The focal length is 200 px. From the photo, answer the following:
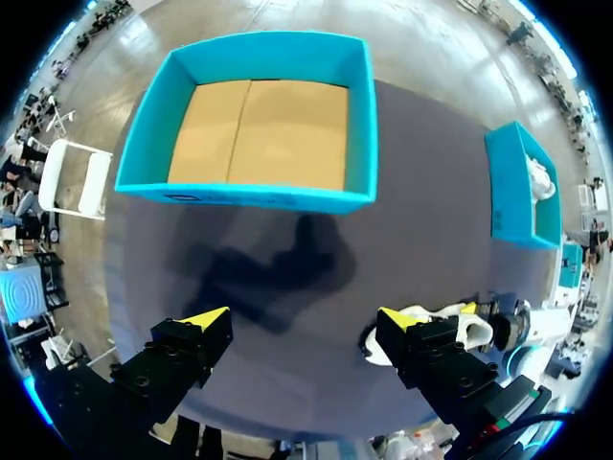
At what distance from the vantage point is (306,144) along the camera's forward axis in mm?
343

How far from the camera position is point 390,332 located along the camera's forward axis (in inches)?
3.51

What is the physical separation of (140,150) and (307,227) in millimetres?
332

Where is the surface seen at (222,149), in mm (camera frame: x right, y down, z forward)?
(-157, -163, 339)

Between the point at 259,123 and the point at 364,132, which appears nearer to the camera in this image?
the point at 364,132

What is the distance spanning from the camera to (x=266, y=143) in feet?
1.121

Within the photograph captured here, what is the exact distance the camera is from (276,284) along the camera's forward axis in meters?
0.348

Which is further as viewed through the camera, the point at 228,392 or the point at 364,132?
the point at 228,392

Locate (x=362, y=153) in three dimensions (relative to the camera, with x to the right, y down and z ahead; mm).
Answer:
(76, -106, 245)

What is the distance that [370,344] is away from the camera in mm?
311

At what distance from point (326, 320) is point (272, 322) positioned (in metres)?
0.099

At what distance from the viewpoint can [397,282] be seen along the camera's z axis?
35.3 centimetres

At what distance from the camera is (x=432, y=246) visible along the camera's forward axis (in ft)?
1.163

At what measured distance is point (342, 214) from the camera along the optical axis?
34.6 centimetres

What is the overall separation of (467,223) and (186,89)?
2.319ft

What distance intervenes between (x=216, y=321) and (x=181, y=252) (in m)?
0.315

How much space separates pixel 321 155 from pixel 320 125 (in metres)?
0.066

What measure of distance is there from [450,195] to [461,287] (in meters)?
0.211

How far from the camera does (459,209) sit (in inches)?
14.01

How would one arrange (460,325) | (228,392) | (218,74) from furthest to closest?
(228,392) → (218,74) → (460,325)

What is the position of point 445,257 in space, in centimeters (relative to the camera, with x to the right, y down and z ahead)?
(30.1, 4.8, 35.6)

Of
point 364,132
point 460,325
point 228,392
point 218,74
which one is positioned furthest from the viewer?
point 228,392
